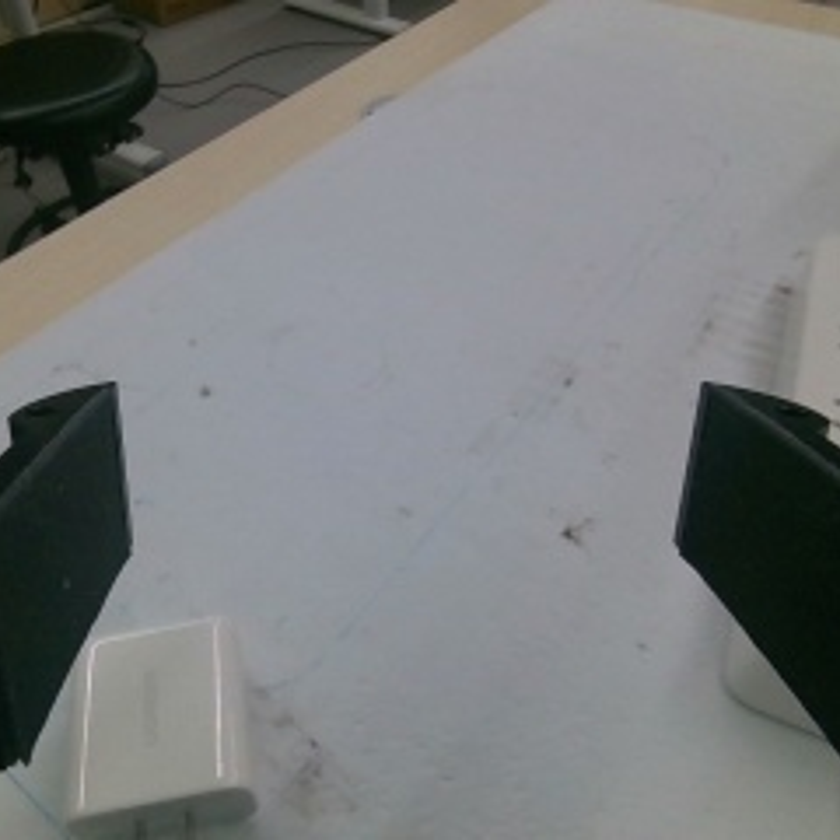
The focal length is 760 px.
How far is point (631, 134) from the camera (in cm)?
45.0
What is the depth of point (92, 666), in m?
0.210
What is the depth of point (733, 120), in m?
0.458
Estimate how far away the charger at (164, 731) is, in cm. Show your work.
True size ≈ 4.4 cm
Edge pixels: (71, 741), (241, 723)
Size in pixels = √((241 - 71)² + (741 - 723)²) = 171 px
Depth = focal length · true size / size in pixels = 760 · 4.4 / 171 = 19.6 cm
